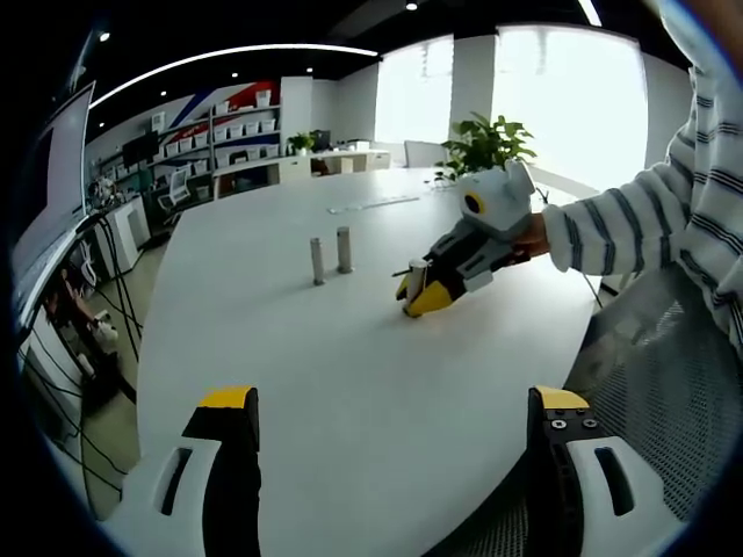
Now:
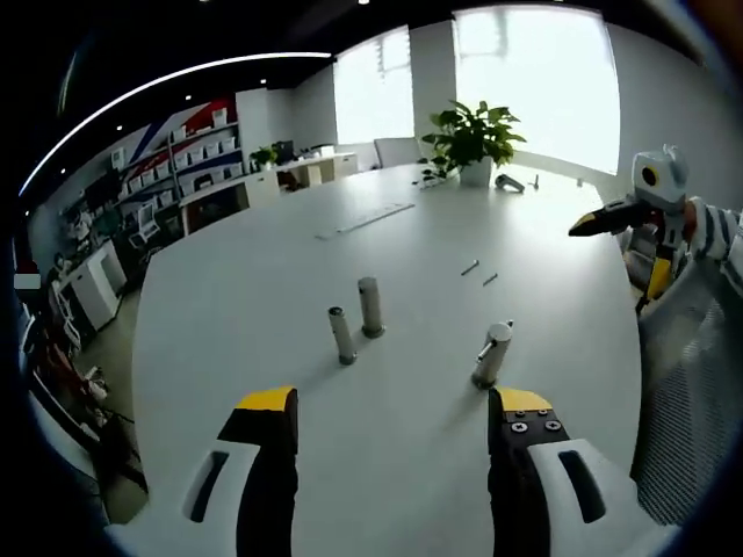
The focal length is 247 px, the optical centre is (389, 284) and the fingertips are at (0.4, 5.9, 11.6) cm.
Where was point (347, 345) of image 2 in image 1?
[320, 270]
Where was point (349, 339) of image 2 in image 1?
[322, 266]
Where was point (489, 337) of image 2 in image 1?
[409, 265]
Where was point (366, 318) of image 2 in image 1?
[339, 257]
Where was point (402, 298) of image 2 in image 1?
[378, 260]
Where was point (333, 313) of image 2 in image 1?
[313, 243]
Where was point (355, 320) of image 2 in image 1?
[332, 259]
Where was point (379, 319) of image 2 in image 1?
[349, 261]
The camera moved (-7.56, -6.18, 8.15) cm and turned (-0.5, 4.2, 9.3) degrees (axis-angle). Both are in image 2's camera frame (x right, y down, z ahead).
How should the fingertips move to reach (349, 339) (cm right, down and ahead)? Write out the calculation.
Match in image 1: (322, 266)
Lens distortion: small
With the camera's turn undone = (322, 266) rotated by (0.5, -4.2, -9.3) degrees = (300, 276)
Parallax in y = 276 - 339 = -63 px
Pixels from centre = 276 - 284 = -8 px
Depth = (focal length × move down - pixels from centre × move ahead) / parallax = (247 × (-6.18) - (-8) × 8.15) / (-63) = (-1526.46 - (-65.2)) / (-63) = -1461.26 / (-63) = 23.2 cm
Right of the camera ≈ -3.9 cm
Down from the camera ≈ 5.4 cm
Offset = (right, down, depth) - fingertips = (-3.9, 5.4, 23.2) - (0.4, 5.9, 11.6) = (-4.3, -0.5, 11.6) cm
Is that point where the fingertips would close? no
